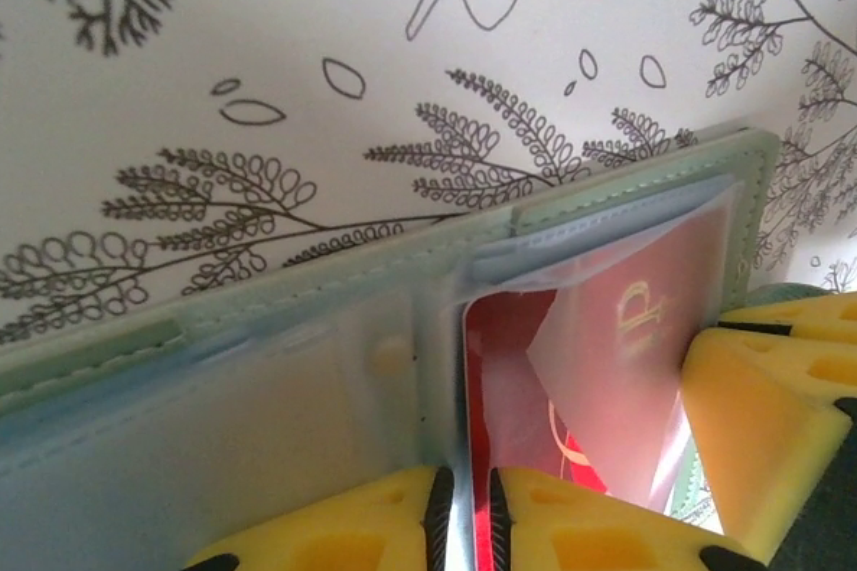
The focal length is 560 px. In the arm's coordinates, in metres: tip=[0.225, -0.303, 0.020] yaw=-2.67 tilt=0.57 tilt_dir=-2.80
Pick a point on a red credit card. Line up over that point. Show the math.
Red credit card: pixel (504, 371)
Spot straight below the gripper: (460, 480)
Offset right in the image ≈ 0.009 m
Offset up in the image ≈ 0.019 m
Image right, in the arm's axes = (cos(yaw), sin(yaw)) = (cos(-2.67), sin(-2.67)) = (-0.891, -0.454)
Image up, in the arm's axes = (-sin(yaw), cos(yaw)) = (0.454, -0.891)
Move = offset right × image right + offset up × image up = 0.009 × (-0.891, -0.454) + 0.019 × (0.454, -0.891) = (0.001, -0.021) m
New position = tip + move = (0.225, -0.303) + (0.001, -0.021) = (0.226, -0.324) m
Length of the move = √(0.001² + (-0.021)²) = 0.021 m
Lined up to begin with (within 0.02 m)? 0.021 ≥ 0.02, so no
